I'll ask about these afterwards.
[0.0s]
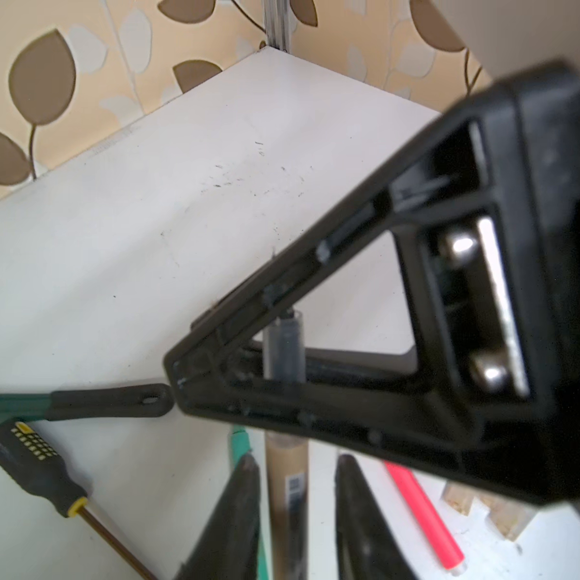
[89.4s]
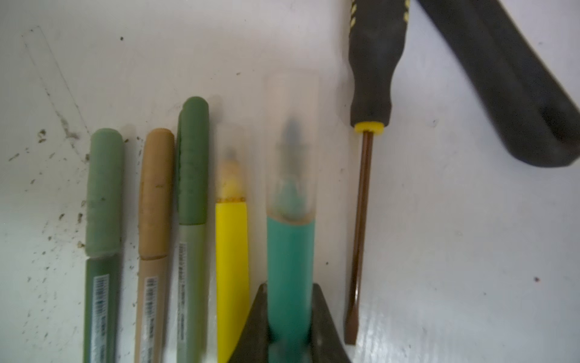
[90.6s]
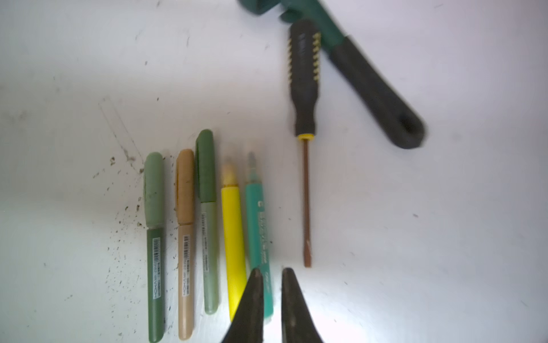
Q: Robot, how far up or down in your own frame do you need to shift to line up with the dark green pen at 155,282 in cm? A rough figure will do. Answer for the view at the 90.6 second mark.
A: Should be 5 centimeters down.
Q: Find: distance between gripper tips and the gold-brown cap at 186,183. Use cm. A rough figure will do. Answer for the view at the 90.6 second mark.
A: Around 10 centimeters to the gold-brown cap at 186,183.
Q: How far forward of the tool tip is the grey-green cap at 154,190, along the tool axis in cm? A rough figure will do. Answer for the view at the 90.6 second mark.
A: The grey-green cap at 154,190 is 7 centimeters ahead.
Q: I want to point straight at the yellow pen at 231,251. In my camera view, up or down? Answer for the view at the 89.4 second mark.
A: Move the hand up.
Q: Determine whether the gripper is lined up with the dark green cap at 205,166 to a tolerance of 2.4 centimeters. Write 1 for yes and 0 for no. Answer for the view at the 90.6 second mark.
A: 0
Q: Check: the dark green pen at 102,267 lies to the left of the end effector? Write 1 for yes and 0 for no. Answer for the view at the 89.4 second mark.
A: 1
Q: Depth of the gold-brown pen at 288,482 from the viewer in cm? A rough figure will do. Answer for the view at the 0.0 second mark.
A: Maybe 8 centimeters.
